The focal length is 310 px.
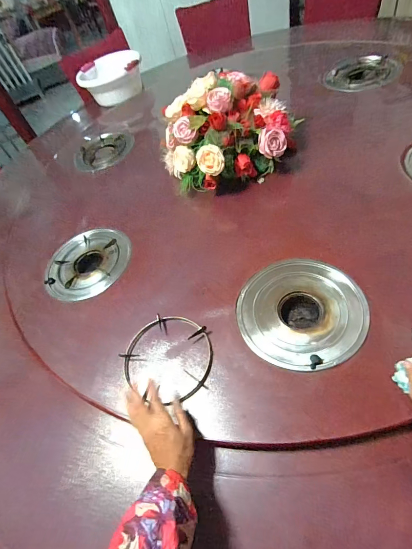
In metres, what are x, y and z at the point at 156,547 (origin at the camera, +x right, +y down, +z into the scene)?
(-0.062, 0.347, 0.387)

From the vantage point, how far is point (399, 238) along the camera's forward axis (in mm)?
722

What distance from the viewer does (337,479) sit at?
1.645ft

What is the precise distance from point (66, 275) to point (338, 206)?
2.581 ft

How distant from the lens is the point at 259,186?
0.950 meters

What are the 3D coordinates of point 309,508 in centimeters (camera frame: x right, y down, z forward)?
(16.7, 37.9, 49.4)

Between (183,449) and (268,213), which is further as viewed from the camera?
(268,213)

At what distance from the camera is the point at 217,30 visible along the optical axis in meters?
1.733

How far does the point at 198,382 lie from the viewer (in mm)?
599

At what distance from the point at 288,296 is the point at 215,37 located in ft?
5.839

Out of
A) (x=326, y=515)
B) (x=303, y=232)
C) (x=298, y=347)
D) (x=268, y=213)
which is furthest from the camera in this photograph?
(x=268, y=213)

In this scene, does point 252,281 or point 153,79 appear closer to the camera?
point 252,281

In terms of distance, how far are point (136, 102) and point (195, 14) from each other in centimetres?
67.9

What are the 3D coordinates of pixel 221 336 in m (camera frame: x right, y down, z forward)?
(0.032, 0.131, 0.645)

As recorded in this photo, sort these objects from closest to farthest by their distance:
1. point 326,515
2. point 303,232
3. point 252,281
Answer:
point 326,515
point 252,281
point 303,232

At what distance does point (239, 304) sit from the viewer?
2.244ft

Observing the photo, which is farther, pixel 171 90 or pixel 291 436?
pixel 171 90

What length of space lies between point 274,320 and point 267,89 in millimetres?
664

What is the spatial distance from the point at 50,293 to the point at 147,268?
0.293 m

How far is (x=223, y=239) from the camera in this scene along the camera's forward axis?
2.635 ft

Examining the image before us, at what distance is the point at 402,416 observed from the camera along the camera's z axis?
500mm

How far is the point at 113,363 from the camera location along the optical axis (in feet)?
2.253

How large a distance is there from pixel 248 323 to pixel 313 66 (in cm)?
186.1
